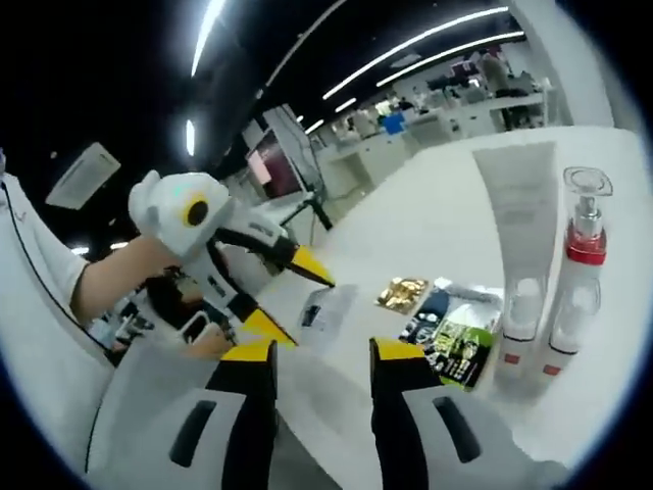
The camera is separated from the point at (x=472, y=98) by 236.3cm.
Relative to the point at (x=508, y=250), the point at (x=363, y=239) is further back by 41.1cm.
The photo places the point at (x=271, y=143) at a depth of 61.2cm.
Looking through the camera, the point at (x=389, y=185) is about 77.8cm away.
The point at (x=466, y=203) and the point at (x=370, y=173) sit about 269.9cm from each other.
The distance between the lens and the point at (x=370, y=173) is 289.5cm.
